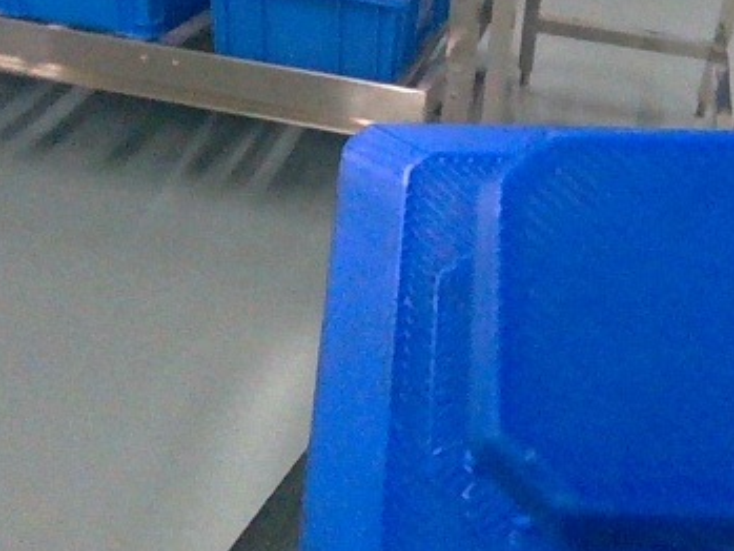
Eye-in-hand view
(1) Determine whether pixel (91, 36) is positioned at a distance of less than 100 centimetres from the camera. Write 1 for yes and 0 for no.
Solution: 0
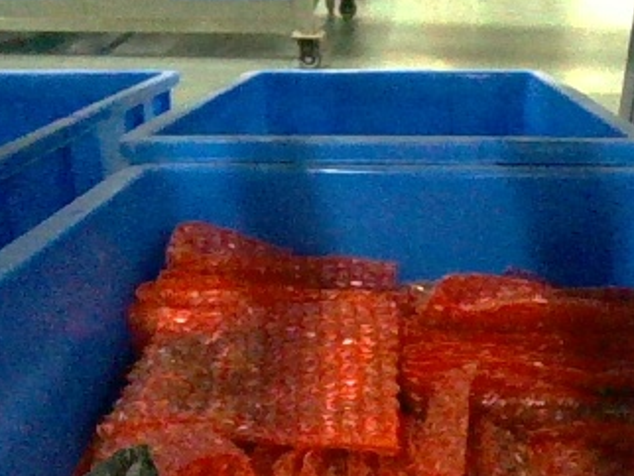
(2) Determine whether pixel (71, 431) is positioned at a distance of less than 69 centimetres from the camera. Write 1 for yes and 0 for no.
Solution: 1
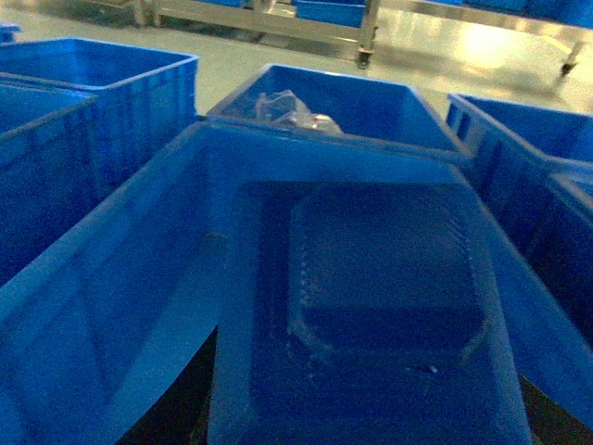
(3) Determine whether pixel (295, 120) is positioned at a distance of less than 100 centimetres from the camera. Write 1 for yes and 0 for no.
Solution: 1
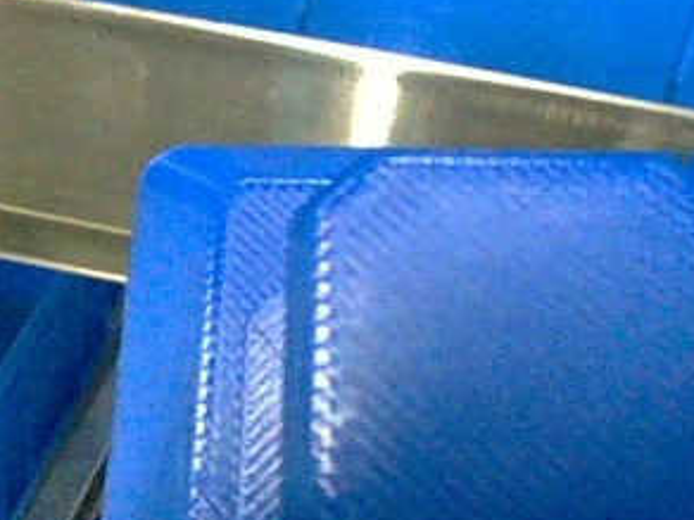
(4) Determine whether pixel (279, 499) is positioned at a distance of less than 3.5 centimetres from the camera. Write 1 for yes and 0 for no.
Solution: 0
